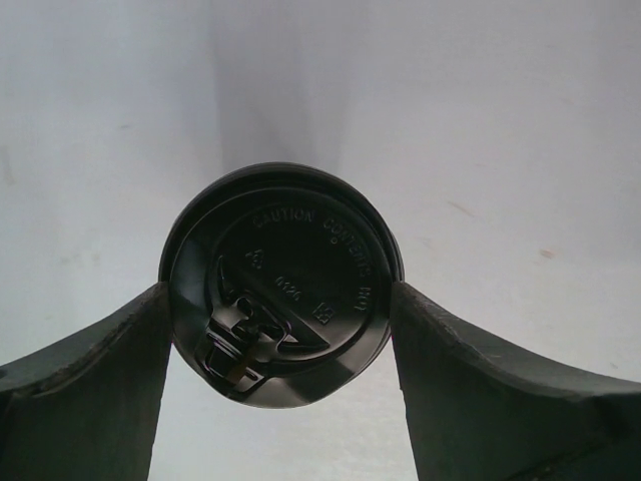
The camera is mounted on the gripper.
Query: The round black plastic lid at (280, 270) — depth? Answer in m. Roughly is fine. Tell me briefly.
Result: The round black plastic lid at (280, 270) lies at roughly 0.15 m from the camera.
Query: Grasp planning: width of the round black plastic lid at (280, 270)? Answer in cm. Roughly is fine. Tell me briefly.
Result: For the round black plastic lid at (280, 270), the width is 8 cm.
